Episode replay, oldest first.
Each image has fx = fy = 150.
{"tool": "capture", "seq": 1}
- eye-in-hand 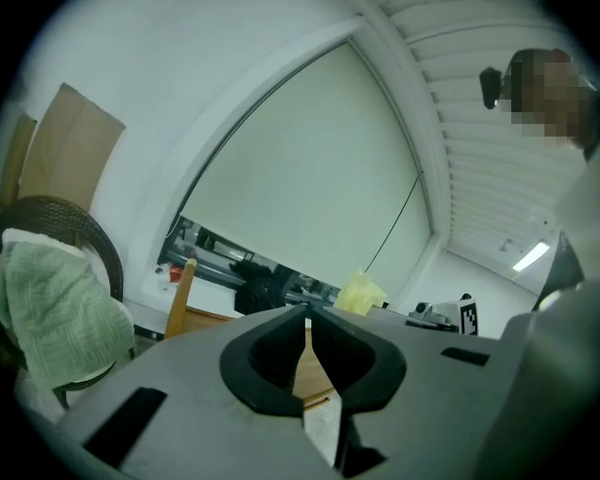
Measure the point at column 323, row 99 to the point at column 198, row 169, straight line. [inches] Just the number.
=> 34.9
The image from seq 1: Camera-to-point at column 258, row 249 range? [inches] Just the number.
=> 36.4
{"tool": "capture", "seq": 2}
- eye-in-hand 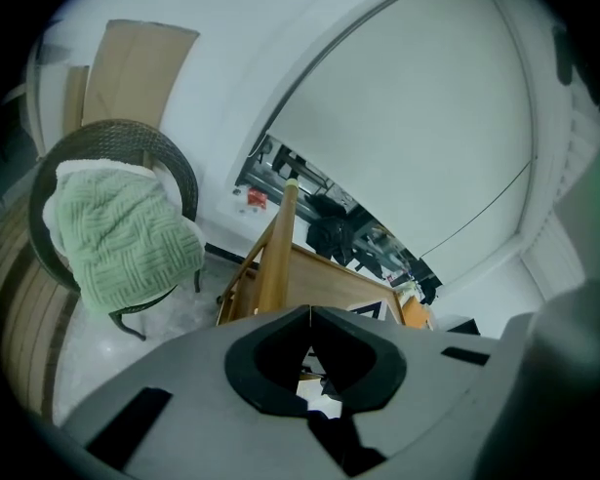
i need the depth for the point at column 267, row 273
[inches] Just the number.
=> 6.2
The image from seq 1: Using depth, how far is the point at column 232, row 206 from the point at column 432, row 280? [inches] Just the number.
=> 159.9
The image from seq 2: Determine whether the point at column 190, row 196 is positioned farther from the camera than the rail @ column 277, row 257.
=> Yes
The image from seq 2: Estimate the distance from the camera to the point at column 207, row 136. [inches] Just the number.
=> 16.1
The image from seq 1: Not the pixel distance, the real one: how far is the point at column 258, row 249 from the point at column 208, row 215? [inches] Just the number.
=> 14.1
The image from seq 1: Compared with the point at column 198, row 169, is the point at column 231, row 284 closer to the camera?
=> No
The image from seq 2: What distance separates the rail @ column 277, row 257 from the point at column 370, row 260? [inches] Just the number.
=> 49.5
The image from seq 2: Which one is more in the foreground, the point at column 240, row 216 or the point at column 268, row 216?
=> point at column 240, row 216
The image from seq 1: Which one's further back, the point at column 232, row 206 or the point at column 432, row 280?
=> point at column 432, row 280
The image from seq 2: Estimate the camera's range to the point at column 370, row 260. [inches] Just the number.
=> 48.5
